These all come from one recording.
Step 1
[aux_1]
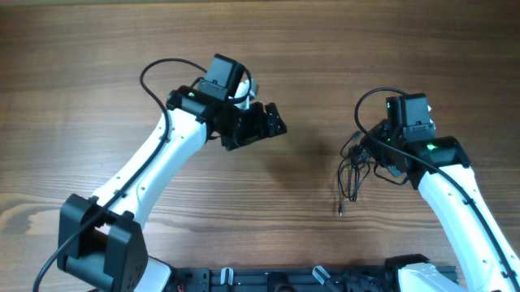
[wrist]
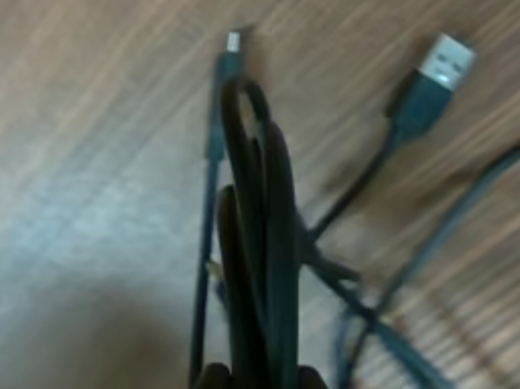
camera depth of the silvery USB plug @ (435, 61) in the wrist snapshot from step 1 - 191 millimetres
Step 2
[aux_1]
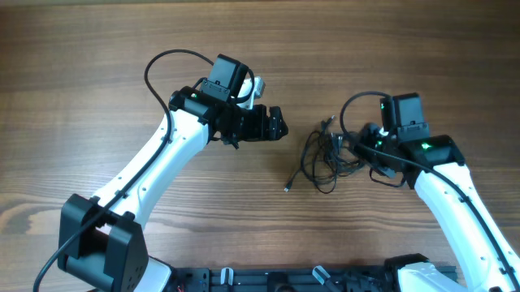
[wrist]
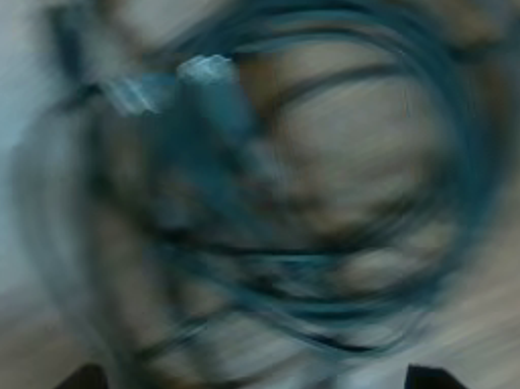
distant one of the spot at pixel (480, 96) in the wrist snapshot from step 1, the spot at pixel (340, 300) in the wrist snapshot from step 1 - The spot at pixel (340, 300) in the wrist snapshot from step 1
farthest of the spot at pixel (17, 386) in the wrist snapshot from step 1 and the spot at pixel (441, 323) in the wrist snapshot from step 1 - The spot at pixel (17, 386) in the wrist snapshot from step 1
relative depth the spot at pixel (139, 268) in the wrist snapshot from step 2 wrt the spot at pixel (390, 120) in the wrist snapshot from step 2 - 45 millimetres
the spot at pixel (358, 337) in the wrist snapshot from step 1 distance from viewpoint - 218 millimetres
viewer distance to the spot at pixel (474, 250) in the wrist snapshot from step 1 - 199 millimetres
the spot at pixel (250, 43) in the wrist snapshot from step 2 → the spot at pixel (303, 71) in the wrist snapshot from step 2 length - 19 millimetres
